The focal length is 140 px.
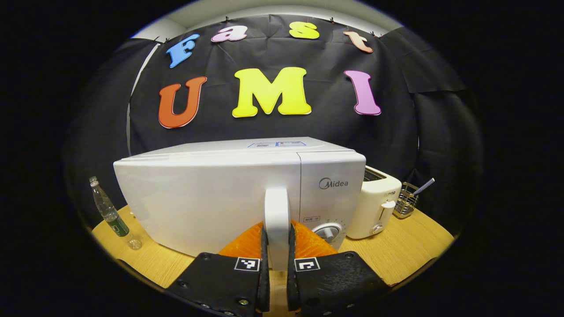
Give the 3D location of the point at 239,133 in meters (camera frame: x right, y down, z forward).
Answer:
(-0.173, -0.128, 0.562)

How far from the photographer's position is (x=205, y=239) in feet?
0.453

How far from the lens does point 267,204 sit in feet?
0.366

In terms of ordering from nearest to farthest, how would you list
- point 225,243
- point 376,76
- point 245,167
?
point 245,167
point 225,243
point 376,76

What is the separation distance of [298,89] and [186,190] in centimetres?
60.9

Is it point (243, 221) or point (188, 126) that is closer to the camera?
point (243, 221)

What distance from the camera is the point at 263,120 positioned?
0.563 m

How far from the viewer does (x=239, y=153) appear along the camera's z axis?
13.3 cm

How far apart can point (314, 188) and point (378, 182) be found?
0.565ft

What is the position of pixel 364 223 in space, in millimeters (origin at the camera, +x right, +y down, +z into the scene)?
(162, 139, 209)

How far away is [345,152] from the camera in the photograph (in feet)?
0.422

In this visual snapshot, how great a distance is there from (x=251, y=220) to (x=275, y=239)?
35 millimetres

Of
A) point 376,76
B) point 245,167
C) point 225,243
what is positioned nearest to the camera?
point 245,167

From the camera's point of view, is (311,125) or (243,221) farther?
(311,125)

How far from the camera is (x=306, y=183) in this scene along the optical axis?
121mm

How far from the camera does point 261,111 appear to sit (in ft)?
1.830

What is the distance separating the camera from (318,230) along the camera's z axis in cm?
13.2

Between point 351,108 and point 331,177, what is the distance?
1.933ft

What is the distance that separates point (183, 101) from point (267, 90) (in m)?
0.409

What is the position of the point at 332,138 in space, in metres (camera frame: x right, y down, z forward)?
(0.228, -0.111, 0.574)

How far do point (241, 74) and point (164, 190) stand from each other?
0.633 m

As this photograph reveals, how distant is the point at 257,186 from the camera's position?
121 mm
